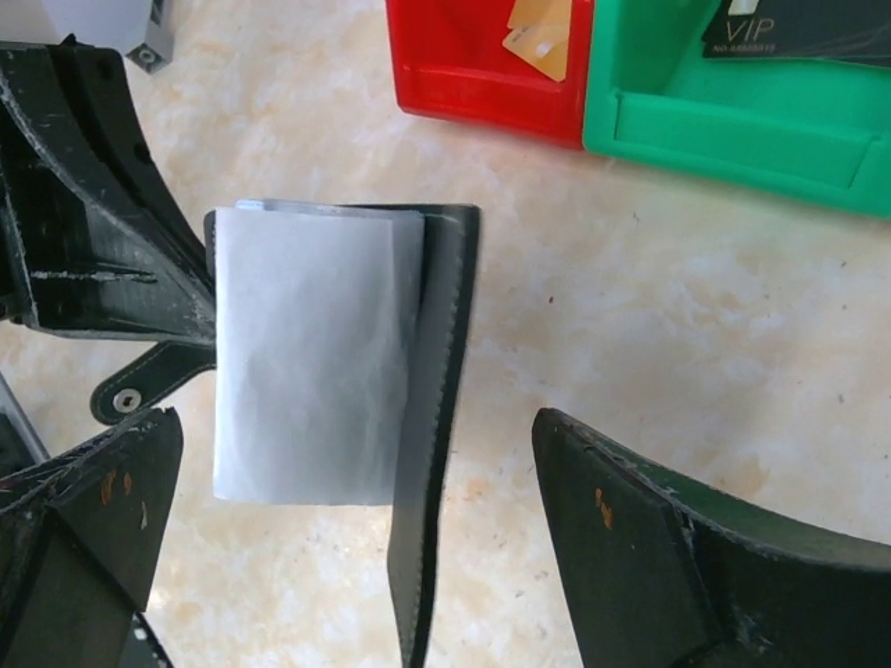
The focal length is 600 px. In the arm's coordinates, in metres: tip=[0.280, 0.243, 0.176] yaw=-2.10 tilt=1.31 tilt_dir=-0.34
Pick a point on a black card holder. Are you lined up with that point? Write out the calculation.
Black card holder: at (156, 375)
Spot straight below the gripper: (553, 494)
Offset right in the picture ≈ -0.089 m
Offset up in the picture ≈ 0.030 m
Picture right, in the arm's axes = (cos(yaw), sin(yaw)) = (cos(-2.10), sin(-2.10)) = (-0.505, -0.863)
Picture up, in the arm's axes = (-sin(yaw), cos(yaw)) = (0.863, -0.505)
Move = offset right × picture right + offset up × picture up = -0.089 × (-0.505, -0.863) + 0.030 × (0.863, -0.505) = (0.071, 0.062) m
New position = tip + move = (0.280, 0.243) + (0.071, 0.062) = (0.351, 0.305) m
Distance to move = √(0.071² + 0.062²) = 0.094 m
Lined up (within 0.02 m)? 0.094 ≥ 0.02, so no
